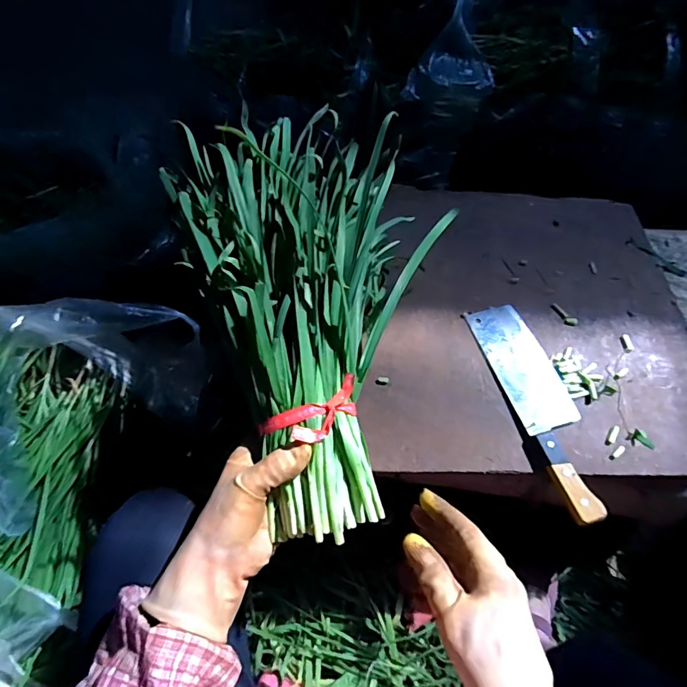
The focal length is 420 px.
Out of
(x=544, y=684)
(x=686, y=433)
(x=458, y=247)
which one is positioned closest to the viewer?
(x=544, y=684)

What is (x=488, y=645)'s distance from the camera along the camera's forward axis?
0.278 metres

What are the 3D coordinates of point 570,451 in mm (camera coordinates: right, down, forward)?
(257, 123, 474)

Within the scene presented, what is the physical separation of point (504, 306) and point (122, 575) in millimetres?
516

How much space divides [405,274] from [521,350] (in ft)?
0.708

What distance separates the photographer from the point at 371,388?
514 millimetres

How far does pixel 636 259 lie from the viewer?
1.937ft

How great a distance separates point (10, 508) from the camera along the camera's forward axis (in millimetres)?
567

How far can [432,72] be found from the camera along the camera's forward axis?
679 mm

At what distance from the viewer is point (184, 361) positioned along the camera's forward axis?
766mm

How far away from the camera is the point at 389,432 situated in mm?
490

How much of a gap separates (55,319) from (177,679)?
0.521m

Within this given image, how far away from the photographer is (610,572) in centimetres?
71.3

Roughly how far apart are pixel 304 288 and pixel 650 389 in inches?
17.15

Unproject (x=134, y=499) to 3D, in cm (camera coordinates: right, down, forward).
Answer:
(-20.8, 15.5, 41.6)

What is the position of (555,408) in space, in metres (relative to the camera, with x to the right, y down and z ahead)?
(0.246, 0.075, 0.485)

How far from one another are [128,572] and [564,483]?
421 millimetres

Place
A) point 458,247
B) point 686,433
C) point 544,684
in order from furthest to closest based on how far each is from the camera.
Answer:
point 458,247 → point 686,433 → point 544,684

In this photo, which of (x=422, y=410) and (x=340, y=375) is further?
(x=422, y=410)

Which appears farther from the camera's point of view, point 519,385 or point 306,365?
point 519,385

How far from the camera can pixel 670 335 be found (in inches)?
21.14

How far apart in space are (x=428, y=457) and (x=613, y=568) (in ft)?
1.688
